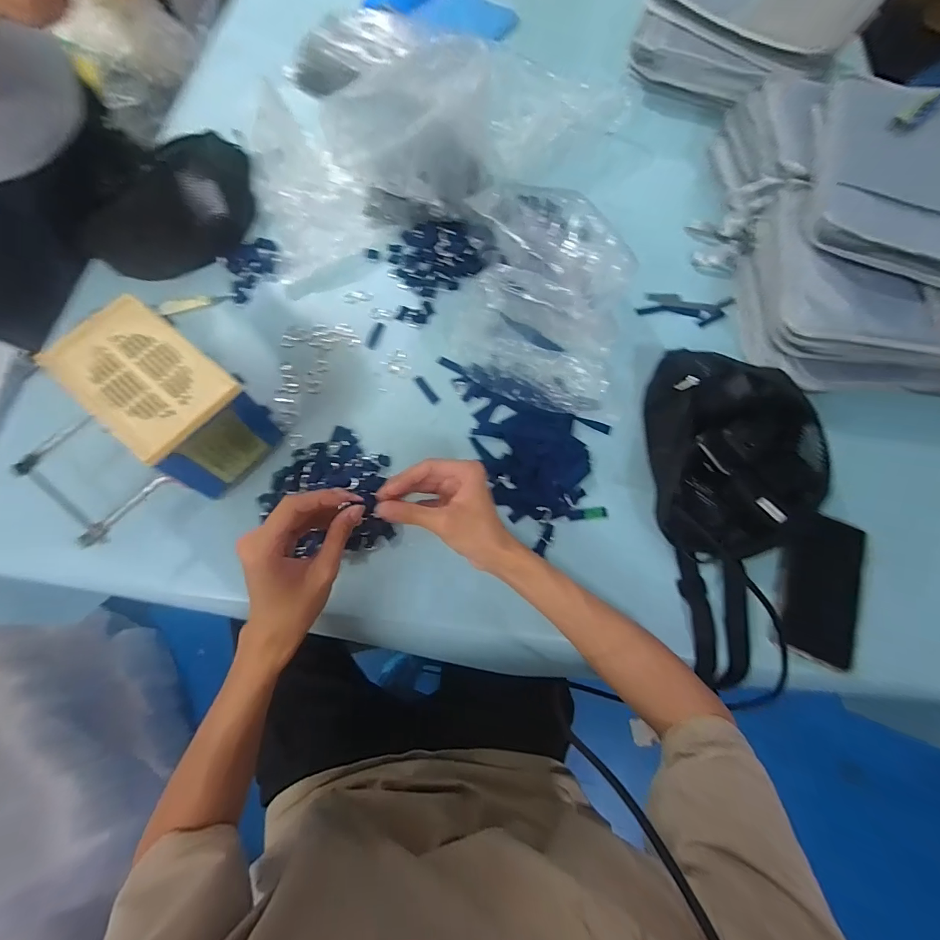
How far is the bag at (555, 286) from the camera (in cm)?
53.0
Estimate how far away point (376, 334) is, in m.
0.590
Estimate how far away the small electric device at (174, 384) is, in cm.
47.7
